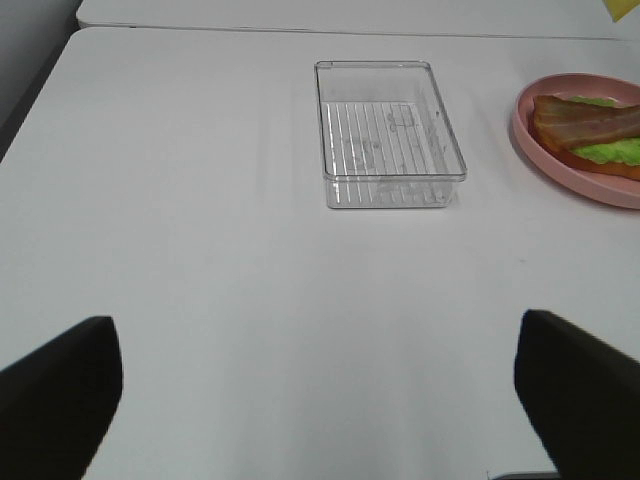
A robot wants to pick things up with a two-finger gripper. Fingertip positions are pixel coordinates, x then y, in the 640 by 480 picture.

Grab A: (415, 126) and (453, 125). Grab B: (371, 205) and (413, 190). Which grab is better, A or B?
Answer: A

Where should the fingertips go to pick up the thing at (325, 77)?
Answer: [[412, 130], [457, 126]]

